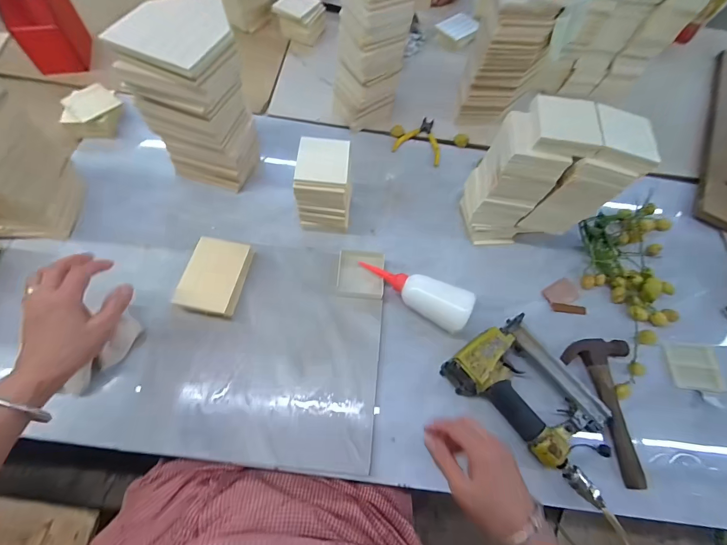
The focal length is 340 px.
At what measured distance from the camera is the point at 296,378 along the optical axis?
461mm

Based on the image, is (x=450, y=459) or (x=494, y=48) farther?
(x=494, y=48)

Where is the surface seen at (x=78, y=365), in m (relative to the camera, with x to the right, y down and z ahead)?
(-0.272, 0.089, 0.325)

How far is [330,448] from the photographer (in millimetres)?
428

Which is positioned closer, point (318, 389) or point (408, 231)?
point (318, 389)

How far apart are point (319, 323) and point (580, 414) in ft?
1.208

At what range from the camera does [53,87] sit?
578mm

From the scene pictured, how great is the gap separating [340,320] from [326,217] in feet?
0.515

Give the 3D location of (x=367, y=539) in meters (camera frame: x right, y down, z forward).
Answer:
(0.005, 0.315, 0.402)

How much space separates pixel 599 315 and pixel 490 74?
459 mm

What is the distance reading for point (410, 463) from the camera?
43.1cm

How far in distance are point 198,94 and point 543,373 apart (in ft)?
1.905

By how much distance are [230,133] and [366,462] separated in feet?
1.657

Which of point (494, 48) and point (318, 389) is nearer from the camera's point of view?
point (318, 389)

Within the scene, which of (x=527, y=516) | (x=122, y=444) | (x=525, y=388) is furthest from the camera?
(x=525, y=388)

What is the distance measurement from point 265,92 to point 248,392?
0.608 meters

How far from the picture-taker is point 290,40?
2.577 ft

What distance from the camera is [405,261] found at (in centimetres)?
57.4

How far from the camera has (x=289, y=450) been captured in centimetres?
42.3

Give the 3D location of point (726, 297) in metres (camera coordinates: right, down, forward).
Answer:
(0.606, 0.042, 0.569)

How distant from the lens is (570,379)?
0.468 m

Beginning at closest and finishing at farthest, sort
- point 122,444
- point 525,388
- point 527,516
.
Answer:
1. point 527,516
2. point 122,444
3. point 525,388

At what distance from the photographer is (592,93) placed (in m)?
0.791
